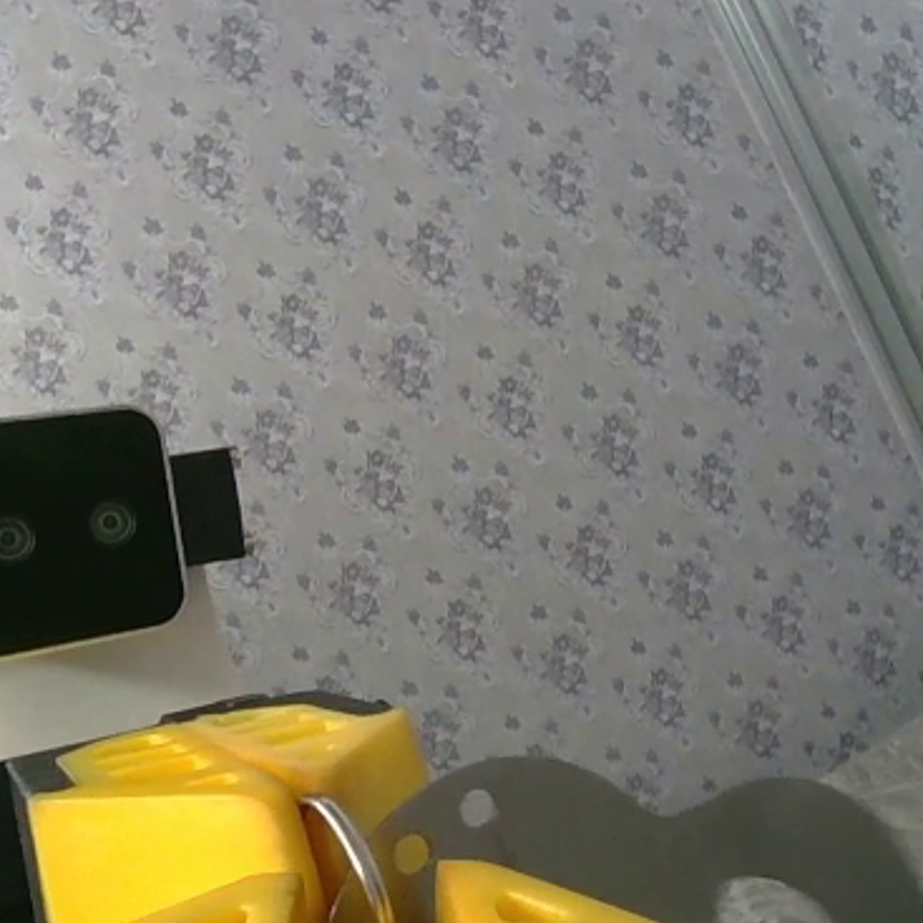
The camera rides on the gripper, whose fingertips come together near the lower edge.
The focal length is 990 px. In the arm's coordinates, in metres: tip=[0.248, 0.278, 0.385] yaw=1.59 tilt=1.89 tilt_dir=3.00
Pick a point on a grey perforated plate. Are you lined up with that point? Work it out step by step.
Grey perforated plate: pixel (559, 818)
Going straight down, the gripper lands at: (371, 913)
Gap right in the picture ≈ 0.020 m
Gap up in the picture ≈ 0.014 m
Picture right, in the arm's axes = (cos(yaw), sin(yaw)) = (cos(1.59), sin(1.59)) = (-0.019, 1.000)
Picture up, in the arm's axes = (-sin(yaw), cos(yaw)) = (-1.000, -0.019)
Move = gap right × picture right + gap up × picture up = 0.020 × (-0.019, 1.000) + 0.014 × (-1.000, -0.019) = (-0.014, 0.020) m
New position = tip + move = (0.248, 0.278) + (-0.014, 0.020) = (0.234, 0.298) m
Length of the move = √((-0.014)² + 0.020²) = 0.024 m
Lined up (within 0.02 m)? 0.024 ≥ 0.02, so no
